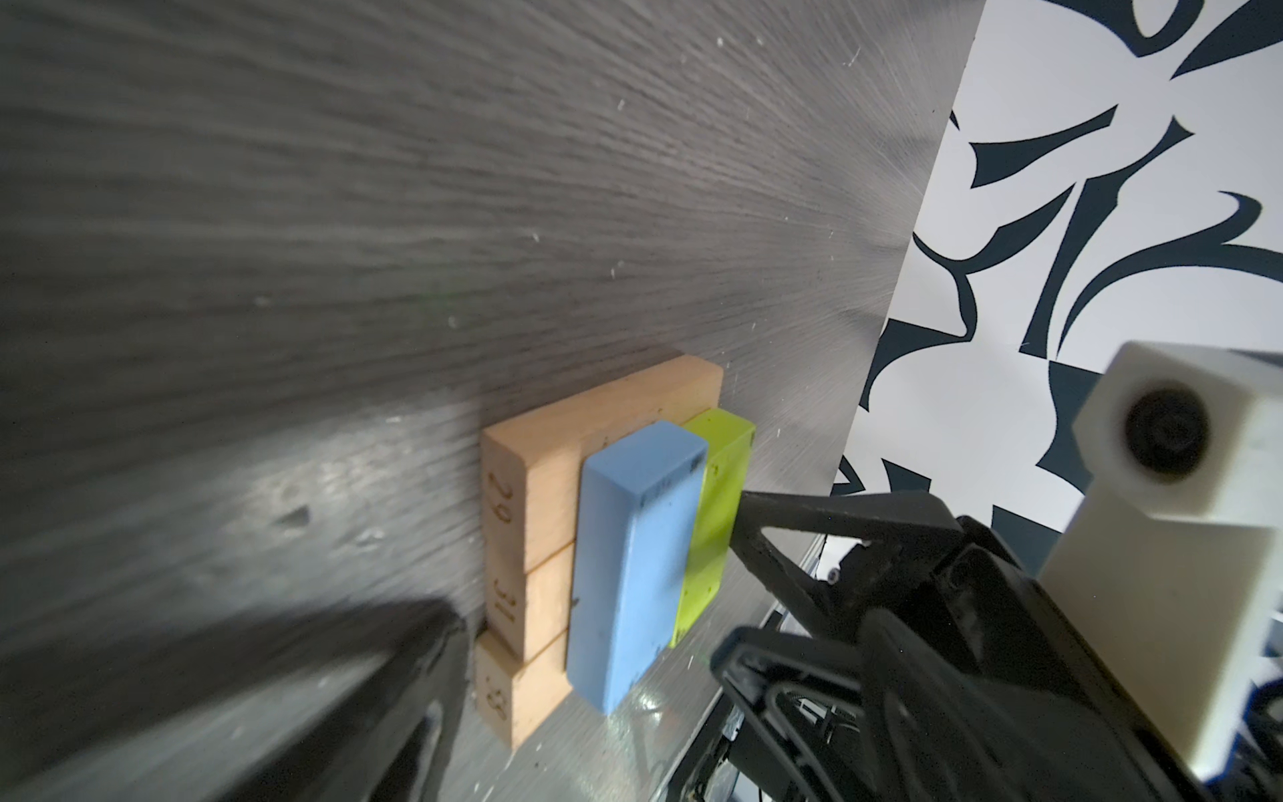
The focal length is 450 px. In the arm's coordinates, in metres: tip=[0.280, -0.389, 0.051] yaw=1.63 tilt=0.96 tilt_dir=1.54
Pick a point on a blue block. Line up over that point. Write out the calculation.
Blue block: at (639, 486)
Where the gripper would land: (617, 614)
Offset right in the image: about 0.008 m
Offset up in the image: about 0.030 m
Image right, in the arm's axes = (cos(yaw), sin(yaw)) = (cos(1.63), sin(1.63)) = (-0.059, 0.998)
Image up, in the arm's axes = (-sin(yaw), cos(yaw)) = (-0.998, -0.059)
Move = offset right * image right + offset up * image up = 0.008 * (-0.059, 0.998) + 0.030 * (-0.998, -0.059) = (-0.030, 0.006) m
Target = tip + move = (0.280, -0.389) + (-0.030, 0.006) = (0.250, -0.383) m
Length of the move = sqrt((-0.030)^2 + 0.006^2) = 0.031 m
Lined up before the move (within 0.02 m)? 0.031 >= 0.02, so no
